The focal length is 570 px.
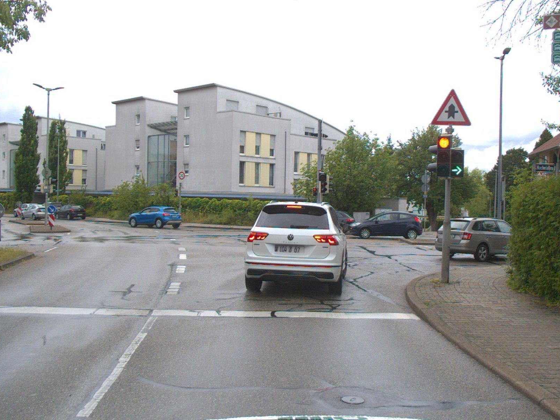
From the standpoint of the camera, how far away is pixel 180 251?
1836 centimetres

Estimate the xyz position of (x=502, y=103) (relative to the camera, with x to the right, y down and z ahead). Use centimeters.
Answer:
(1098, -501, 2761)

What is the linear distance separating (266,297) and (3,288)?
450 centimetres

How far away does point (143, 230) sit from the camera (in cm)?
3622

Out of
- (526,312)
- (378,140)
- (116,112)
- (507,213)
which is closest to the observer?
(526,312)

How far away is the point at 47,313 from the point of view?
8016mm

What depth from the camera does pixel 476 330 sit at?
710 cm

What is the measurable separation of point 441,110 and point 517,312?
16.5 feet

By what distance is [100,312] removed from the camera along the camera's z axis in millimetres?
8119

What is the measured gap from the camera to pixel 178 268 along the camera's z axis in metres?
13.9

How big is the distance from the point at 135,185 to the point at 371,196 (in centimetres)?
2457

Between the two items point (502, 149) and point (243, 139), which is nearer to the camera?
point (502, 149)

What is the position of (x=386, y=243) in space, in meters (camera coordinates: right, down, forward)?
(4.98, 1.49, 26.43)

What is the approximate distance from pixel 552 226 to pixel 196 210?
4123 cm

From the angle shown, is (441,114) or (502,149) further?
(502,149)

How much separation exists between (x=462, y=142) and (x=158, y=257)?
53.2 meters

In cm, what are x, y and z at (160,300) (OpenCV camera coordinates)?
(-195, 142, 932)

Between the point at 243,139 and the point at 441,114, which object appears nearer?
the point at 441,114

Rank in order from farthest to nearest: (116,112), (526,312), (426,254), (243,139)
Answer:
(116,112) → (243,139) → (426,254) → (526,312)

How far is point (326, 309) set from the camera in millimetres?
8913

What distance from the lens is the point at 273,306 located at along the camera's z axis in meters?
9.05

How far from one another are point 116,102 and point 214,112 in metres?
17.9

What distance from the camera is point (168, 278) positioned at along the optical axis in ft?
40.0
